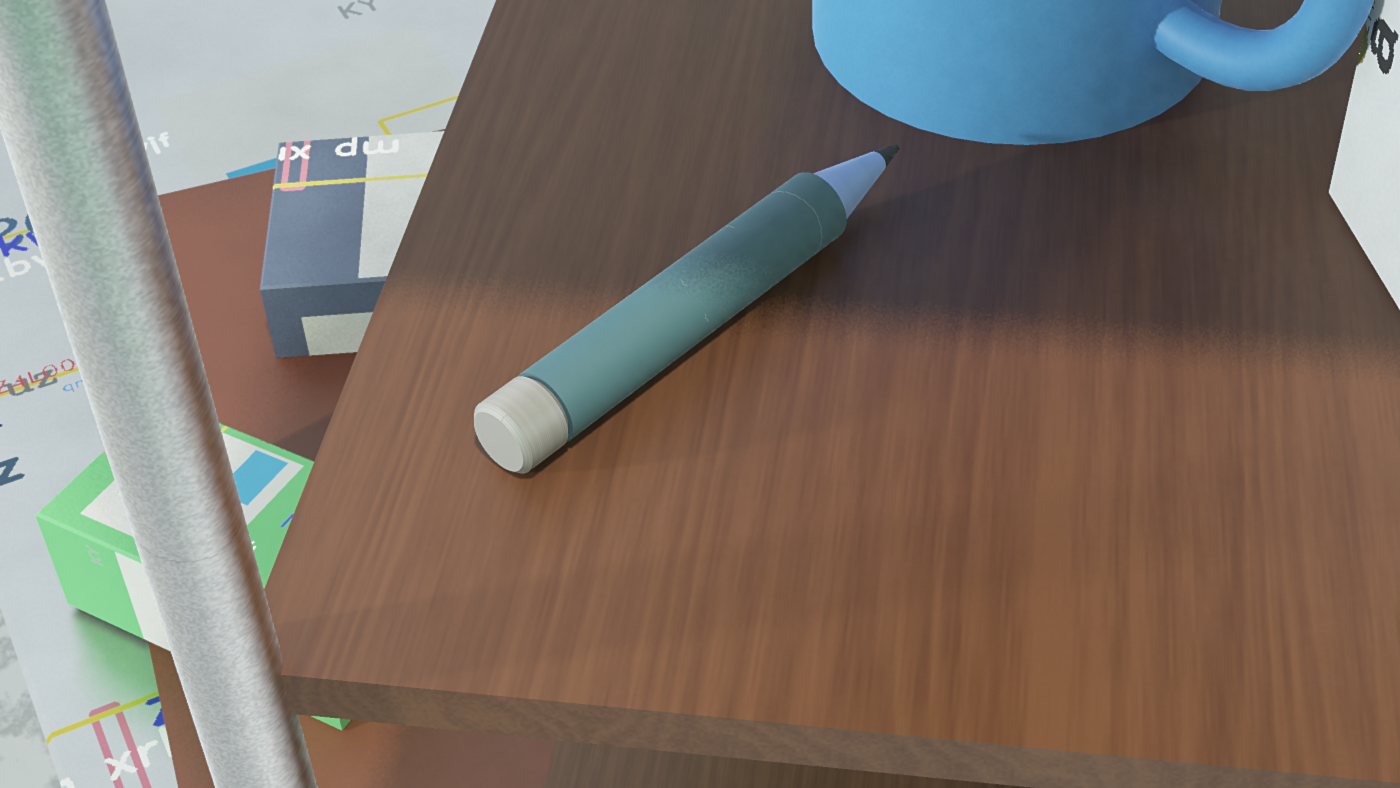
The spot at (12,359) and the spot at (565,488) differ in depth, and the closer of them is the spot at (565,488).
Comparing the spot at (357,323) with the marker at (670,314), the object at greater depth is the spot at (357,323).
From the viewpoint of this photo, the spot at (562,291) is 33.9cm away.
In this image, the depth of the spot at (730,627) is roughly 28.6cm.
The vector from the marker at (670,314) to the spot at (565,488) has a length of 3.2cm.
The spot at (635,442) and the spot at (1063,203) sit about 9.0cm from each other.
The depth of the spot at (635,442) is 31.3cm.
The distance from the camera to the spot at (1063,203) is 35.1cm.
